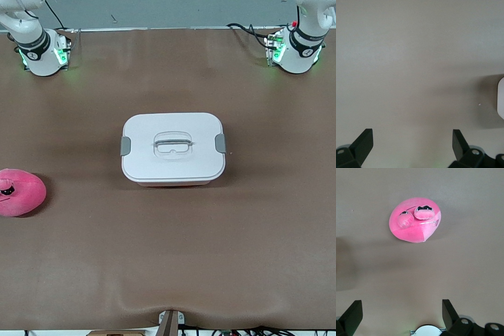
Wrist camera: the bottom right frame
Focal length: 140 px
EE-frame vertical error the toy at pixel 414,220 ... 12.5 cm up
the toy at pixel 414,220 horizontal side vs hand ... right
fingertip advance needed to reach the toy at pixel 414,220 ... 25.0 cm
